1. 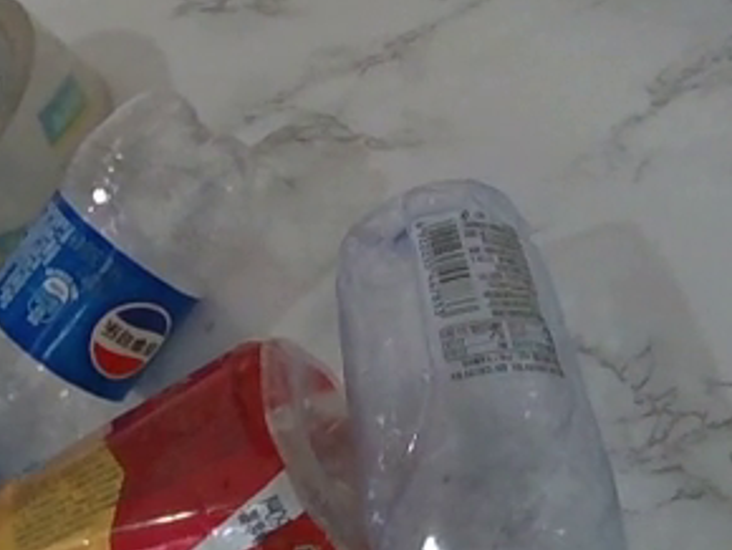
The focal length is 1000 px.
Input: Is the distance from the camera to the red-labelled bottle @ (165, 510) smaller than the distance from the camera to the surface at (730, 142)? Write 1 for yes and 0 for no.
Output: 1
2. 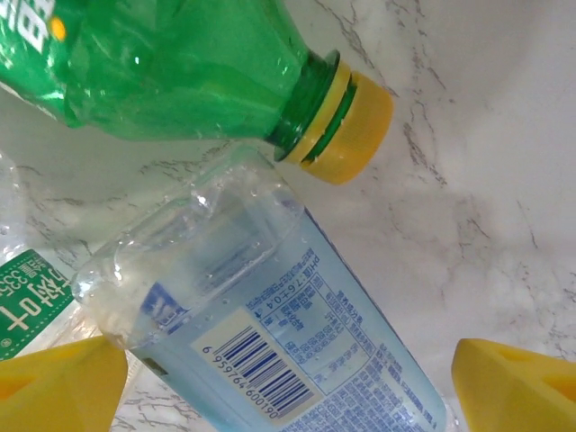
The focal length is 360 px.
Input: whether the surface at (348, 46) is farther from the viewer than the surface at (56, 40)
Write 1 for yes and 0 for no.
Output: 1
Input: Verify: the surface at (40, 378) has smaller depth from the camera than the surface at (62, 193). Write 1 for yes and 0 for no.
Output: 1
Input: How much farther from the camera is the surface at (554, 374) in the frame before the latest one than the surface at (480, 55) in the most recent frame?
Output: 9.7 cm.
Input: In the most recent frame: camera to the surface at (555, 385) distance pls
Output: Approx. 7.0 cm.
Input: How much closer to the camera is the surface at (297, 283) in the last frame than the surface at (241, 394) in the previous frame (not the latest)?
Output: 14.5 cm.
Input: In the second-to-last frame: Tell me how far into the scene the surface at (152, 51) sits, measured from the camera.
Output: Approx. 39.2 cm.
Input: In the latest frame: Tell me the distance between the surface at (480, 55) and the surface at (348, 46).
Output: Approx. 4.9 cm.
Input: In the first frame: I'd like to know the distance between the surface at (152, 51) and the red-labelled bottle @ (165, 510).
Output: Approx. 22.2 cm.
